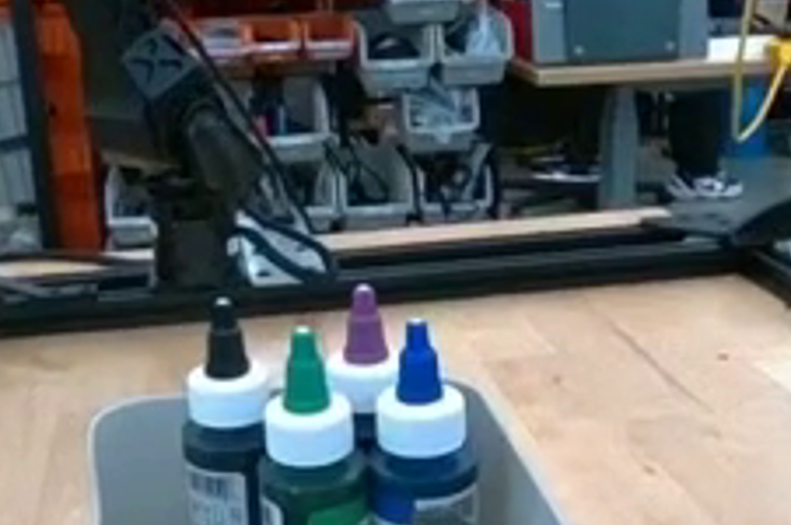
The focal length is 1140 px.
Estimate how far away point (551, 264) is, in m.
0.75
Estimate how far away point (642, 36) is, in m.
2.22
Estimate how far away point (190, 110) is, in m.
0.68
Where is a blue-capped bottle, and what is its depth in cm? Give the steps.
Position in the image: (421, 460)
Endpoints: (379, 423), (467, 423)
Size in pixels = 467 - 379 = 88 px
True size ≈ 2.7 cm
Depth = focal length × true size / size in pixels = 1140 × 2.7 / 88 = 35.0 cm
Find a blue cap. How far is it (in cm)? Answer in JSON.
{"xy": [421, 369], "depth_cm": 34.4}
